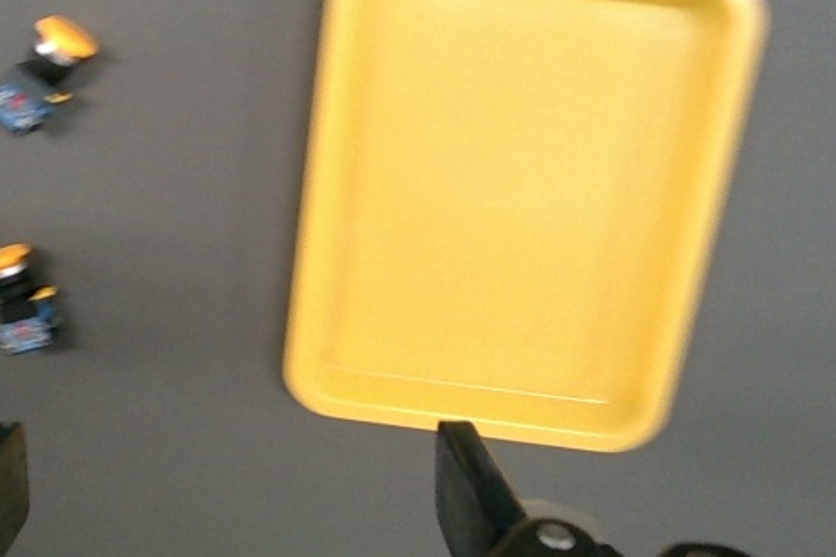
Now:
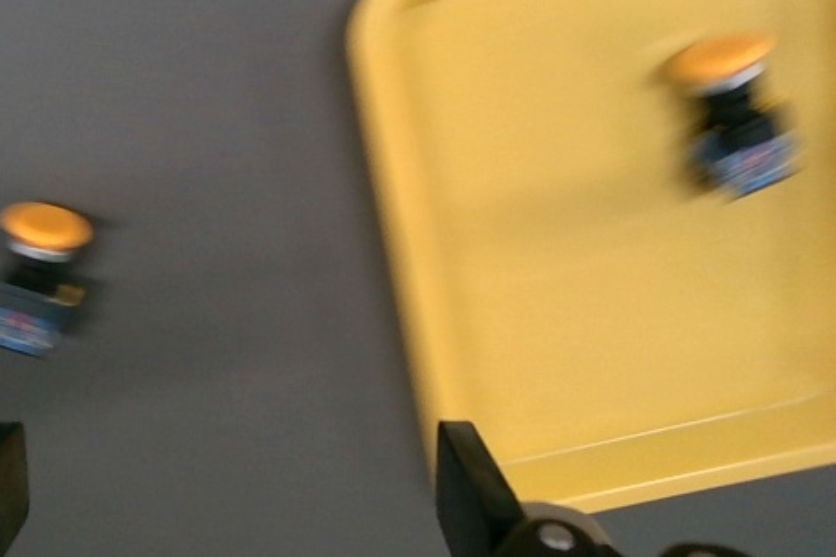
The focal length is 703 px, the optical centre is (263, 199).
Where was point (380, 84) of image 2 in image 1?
[346, 14]
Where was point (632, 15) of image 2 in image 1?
[546, 43]
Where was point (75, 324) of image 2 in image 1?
[57, 127]
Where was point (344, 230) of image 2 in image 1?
[285, 128]
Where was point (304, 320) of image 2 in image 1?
[230, 190]
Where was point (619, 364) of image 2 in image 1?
[456, 319]
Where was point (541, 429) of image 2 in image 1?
[380, 352]
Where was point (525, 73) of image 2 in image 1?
[456, 57]
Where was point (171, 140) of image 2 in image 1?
[183, 10]
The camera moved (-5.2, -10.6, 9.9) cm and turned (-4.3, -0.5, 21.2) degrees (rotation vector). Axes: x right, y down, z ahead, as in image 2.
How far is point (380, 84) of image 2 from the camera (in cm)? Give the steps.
In image 1: (346, 14)
Lens distortion: small
Without the rotation = (346, 14) rotated by (4.3, 0.5, -21.2) degrees = (270, -62)
Shift in y = -62 - 84 = -146 px
Pixels from centre = -62 - 199 = -261 px
Depth = (focal length * move down - pixels from centre * move ahead) / shift = (703 * (-10.6) - (-261) * 9.9) / (-146) = (-7451.8 - (-2583.9)) / (-146) = -4867.9 / (-146) = 33.3 cm
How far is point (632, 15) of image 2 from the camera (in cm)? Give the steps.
In image 1: (546, 43)
Lens distortion: small
Without the rotation = (546, 43) rotated by (4.3, 0.5, -21.2) degrees = (473, -109)
Shift in x = 473 - 632 = -159 px
Pixels from centre = 473 - 263 = 210 px
Depth = (focal length * move right - pixels from centre * move ahead) / shift = (703 * (-5.2) - 210 * 9.9) / (-159) = (-3655.6 - 2079) / (-159) = -5734.6 / (-159) = 36.1 cm
